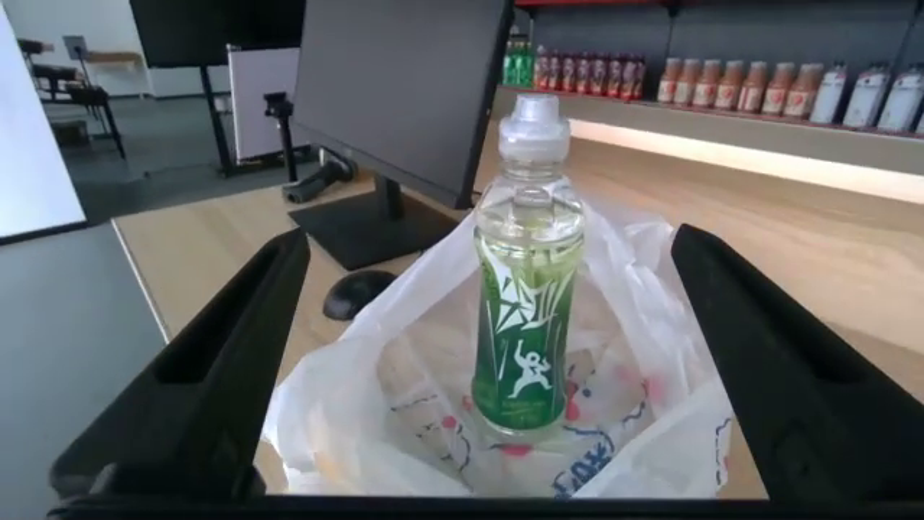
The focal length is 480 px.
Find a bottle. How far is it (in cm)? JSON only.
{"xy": [530, 210], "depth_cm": 25.7}
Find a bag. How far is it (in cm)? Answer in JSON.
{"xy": [373, 431], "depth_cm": 31.8}
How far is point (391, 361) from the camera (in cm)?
38.7
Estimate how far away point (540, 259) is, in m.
0.263
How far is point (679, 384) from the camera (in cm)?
32.3
